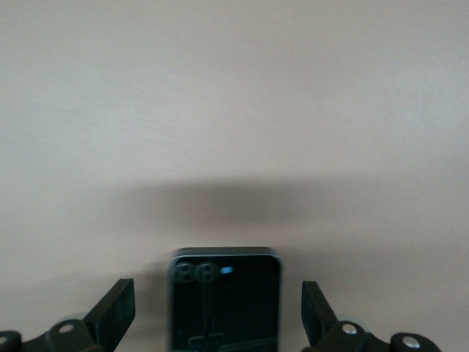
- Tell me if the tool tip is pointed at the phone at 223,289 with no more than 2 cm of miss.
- Yes
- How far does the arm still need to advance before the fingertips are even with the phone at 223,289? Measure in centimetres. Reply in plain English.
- The gripper's remaining advance to be level with the phone at 223,289 is 1.3 cm.
